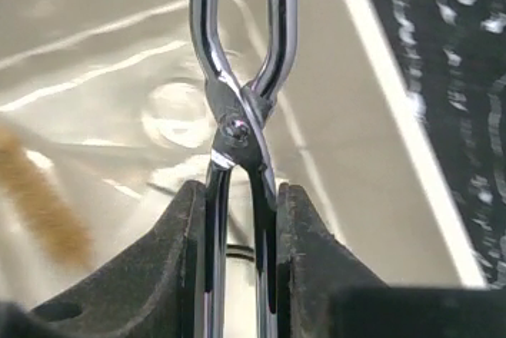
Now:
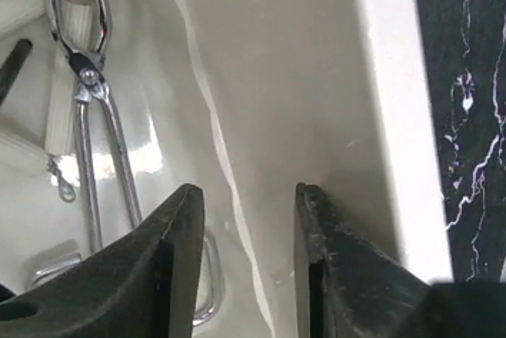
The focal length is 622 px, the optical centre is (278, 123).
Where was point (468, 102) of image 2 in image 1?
[484, 196]
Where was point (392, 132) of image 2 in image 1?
[419, 152]
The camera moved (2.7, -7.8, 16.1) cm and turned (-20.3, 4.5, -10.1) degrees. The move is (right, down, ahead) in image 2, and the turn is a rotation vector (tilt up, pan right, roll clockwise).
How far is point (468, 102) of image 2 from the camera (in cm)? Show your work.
Match in image 1: (484, 196)
Lens distortion: small
Corrected for the turn = (484, 196) rotated by (20.3, -4.5, 10.1) degrees = (437, 5)
Parallax in y = 5 - 102 = -97 px
Pixels from centre = 5 - 123 = -118 px
Depth = (focal length * move down - pixels from centre * move ahead) / parallax = (622 * (-7.8) - (-118) * 16.1) / (-97) = (-4851.6 - (-1899.8)) / (-97) = -2951.8 / (-97) = 30.4 cm
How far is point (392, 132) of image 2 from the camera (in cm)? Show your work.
Match in image 1: (419, 152)
Lens distortion: small
Corrected for the turn = (419, 152) rotated by (20.3, -4.5, 10.1) degrees = (385, -51)
Parallax in y = -51 - 132 = -183 px
Pixels from centre = -51 - 123 = -174 px
Depth = (focal length * move down - pixels from centre * move ahead) / parallax = (622 * (-7.8) - (-174) * 16.1) / (-183) = (-4851.6 - (-2801.4)) / (-183) = -2050.2 / (-183) = 11.2 cm
